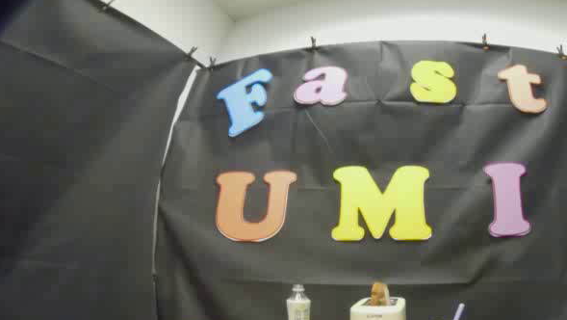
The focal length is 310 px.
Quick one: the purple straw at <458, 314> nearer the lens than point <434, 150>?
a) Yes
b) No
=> a) Yes
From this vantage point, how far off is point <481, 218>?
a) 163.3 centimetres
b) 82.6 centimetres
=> b) 82.6 centimetres
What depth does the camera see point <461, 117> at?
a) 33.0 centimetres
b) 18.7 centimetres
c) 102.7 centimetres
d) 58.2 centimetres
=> c) 102.7 centimetres
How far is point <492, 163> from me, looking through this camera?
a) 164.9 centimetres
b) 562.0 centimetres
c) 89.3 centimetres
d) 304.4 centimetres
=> c) 89.3 centimetres
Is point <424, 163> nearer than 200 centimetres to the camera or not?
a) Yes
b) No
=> a) Yes
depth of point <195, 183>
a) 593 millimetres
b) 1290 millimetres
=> b) 1290 millimetres
